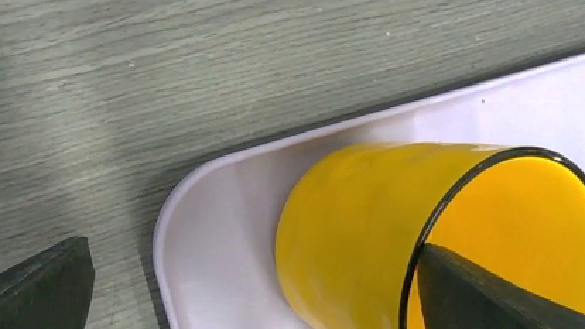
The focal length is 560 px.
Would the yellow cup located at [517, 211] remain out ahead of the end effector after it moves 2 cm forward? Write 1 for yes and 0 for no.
1
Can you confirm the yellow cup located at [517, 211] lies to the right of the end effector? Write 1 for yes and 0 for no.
1
